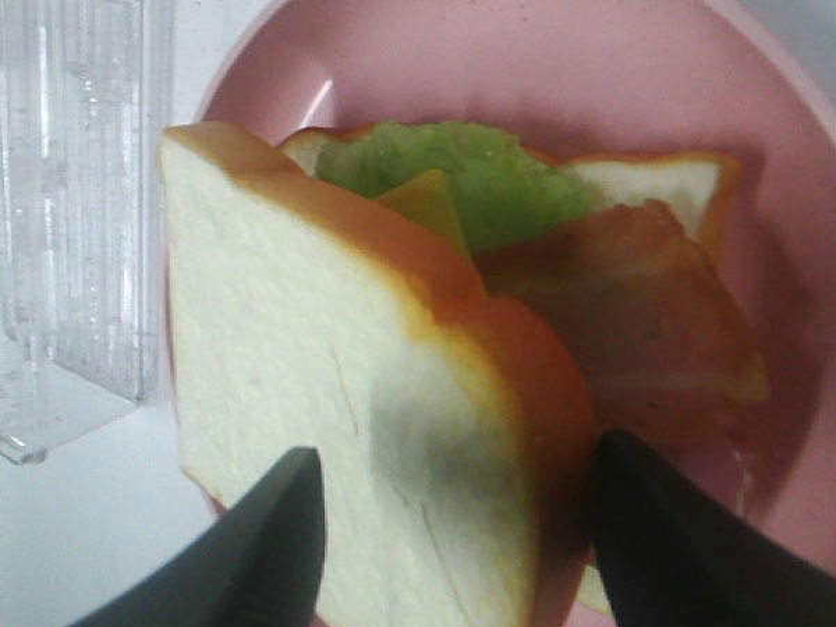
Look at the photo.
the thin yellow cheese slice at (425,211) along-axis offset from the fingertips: 1.8 inches.
